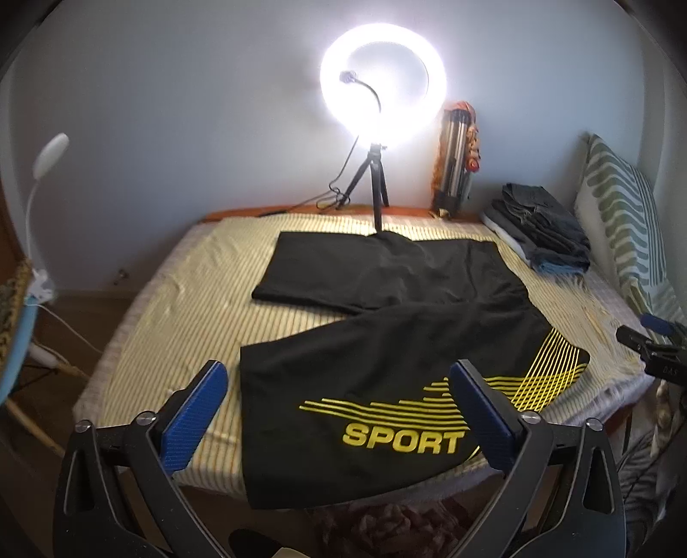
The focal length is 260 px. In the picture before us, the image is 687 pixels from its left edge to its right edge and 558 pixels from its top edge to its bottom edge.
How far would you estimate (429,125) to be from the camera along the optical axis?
0.531 metres

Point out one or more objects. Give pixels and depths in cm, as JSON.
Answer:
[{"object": "tripod", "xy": [378, 189], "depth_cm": 54.5}, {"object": "thermos-like cylinder", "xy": [451, 163], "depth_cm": 55.2}, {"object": "bed", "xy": [171, 279], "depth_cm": 40.3}]

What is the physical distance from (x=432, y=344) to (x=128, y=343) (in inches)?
16.44

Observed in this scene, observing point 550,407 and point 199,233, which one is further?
point 199,233

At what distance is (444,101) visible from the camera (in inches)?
18.52

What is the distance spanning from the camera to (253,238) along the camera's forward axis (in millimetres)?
514

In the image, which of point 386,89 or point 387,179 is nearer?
point 386,89

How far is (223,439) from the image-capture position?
0.674 feet

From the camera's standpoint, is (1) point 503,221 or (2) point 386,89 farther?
(1) point 503,221

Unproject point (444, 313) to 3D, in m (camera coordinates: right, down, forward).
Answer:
(0.140, 0.039, 0.329)

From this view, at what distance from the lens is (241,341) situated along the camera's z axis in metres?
0.305

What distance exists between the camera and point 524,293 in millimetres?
366

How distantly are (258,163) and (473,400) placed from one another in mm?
663

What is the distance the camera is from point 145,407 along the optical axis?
8.57 inches

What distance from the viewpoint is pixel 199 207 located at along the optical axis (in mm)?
651

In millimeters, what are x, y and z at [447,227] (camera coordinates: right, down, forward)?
(256, -132, 578)

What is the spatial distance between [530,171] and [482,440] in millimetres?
768

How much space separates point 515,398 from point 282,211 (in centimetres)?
60.3
